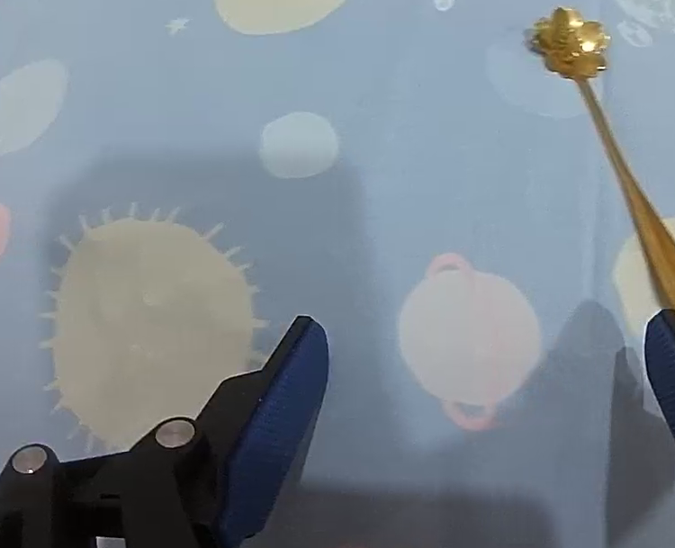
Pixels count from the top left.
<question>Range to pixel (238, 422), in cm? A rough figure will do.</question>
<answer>It's 9 centimeters away.</answer>
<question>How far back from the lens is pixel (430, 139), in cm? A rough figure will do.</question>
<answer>Around 16 centimeters.</answer>
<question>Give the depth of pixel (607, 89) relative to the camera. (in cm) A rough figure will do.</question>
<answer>Depth: 16 centimeters.</answer>
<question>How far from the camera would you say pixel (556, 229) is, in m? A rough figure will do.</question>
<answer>That's 0.14 meters.</answer>
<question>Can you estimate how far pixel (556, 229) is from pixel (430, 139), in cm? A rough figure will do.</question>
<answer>5 centimeters or so.</answer>
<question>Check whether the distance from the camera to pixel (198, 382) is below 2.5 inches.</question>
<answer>Nope.</answer>
